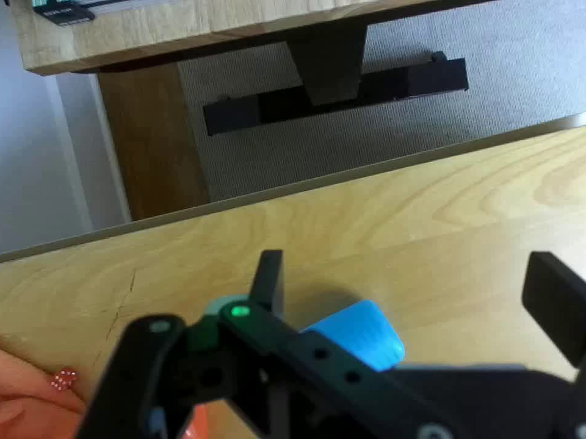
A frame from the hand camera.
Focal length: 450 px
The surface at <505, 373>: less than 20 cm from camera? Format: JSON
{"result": true}
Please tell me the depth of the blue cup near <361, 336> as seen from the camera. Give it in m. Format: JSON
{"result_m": 0.348}
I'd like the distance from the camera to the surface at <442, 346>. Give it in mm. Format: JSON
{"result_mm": 400}
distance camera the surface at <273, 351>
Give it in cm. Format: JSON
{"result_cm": 9.3}
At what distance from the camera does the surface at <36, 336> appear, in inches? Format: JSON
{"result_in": 17.6}
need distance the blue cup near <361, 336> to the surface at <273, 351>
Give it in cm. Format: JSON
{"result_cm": 27.0}
